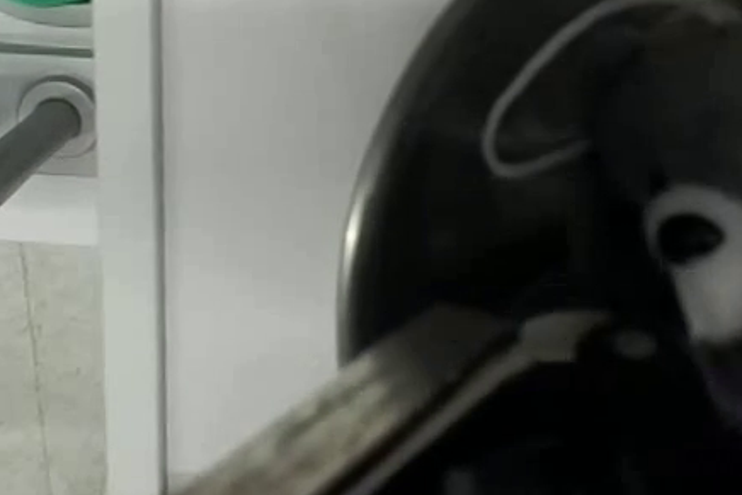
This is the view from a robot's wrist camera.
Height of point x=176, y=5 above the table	0.0 cm.
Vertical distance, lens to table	18.0 cm.
